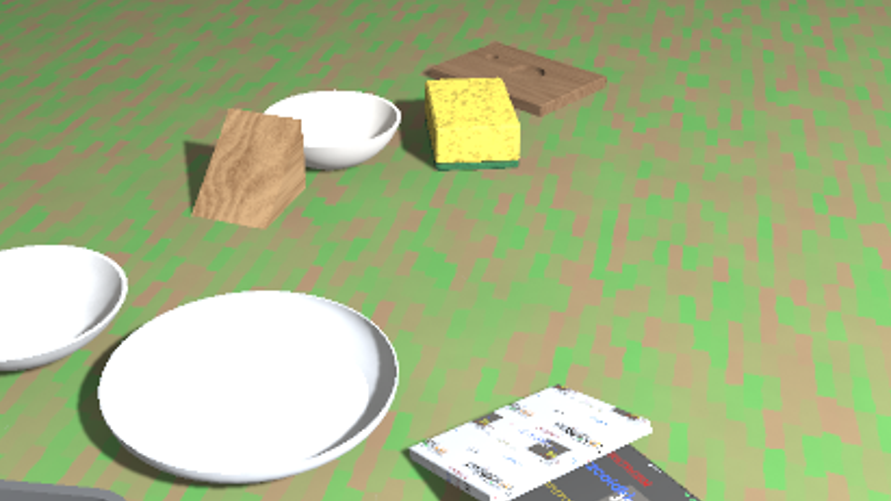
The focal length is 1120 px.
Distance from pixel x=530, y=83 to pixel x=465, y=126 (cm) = 16.7
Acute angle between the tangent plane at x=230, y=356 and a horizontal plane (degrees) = 0
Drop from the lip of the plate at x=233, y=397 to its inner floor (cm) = 1.8
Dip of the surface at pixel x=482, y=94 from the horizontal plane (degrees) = 0
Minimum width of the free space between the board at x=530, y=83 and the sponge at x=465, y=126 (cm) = 2.4
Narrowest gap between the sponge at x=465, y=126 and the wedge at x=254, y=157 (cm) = 10.4
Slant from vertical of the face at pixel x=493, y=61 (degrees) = 90
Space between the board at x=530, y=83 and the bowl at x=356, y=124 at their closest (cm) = 12.2
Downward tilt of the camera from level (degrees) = 31
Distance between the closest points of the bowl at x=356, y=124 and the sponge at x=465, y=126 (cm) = 2.5
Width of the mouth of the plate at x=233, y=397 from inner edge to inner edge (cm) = 16.4
